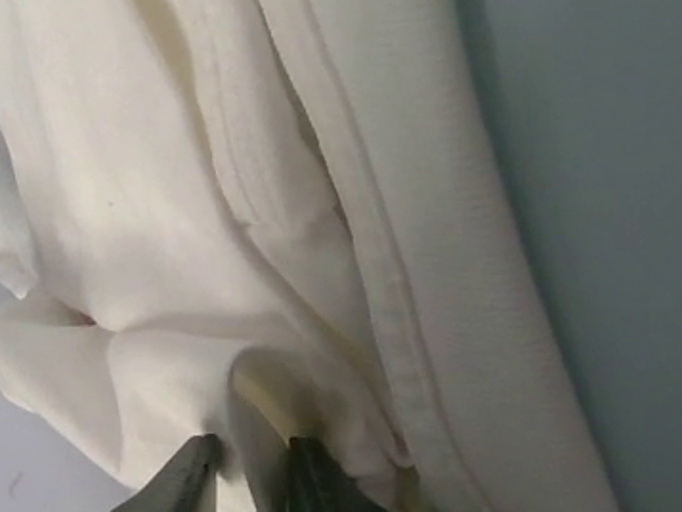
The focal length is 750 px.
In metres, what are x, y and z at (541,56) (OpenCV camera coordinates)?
(0.016, -0.016, 0.066)

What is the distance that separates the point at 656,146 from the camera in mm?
60

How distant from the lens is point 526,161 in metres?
0.073

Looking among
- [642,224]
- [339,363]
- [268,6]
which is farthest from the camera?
[339,363]

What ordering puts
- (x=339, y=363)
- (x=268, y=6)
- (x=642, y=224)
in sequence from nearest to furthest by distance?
(x=642, y=224)
(x=268, y=6)
(x=339, y=363)

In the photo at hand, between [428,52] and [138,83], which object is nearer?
[428,52]

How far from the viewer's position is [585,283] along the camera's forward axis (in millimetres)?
73

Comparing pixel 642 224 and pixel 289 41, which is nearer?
pixel 642 224

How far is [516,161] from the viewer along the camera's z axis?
0.244ft

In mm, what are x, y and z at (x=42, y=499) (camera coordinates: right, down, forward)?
(-384, 314, 906)

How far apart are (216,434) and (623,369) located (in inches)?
3.47

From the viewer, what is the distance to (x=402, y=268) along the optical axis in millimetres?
95

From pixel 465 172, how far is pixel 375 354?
43mm

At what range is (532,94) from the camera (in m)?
0.068

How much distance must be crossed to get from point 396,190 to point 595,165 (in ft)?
0.090

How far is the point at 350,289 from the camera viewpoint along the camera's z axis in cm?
11.0

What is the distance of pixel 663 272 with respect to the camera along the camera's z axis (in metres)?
0.064

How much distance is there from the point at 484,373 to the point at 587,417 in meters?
0.013

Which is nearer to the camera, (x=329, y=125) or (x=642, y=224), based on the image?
(x=642, y=224)

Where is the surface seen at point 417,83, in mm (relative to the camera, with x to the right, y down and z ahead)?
(8, -17, 79)

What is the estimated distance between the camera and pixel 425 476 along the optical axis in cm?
10.9

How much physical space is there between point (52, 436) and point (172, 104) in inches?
35.19

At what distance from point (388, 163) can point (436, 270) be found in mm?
14
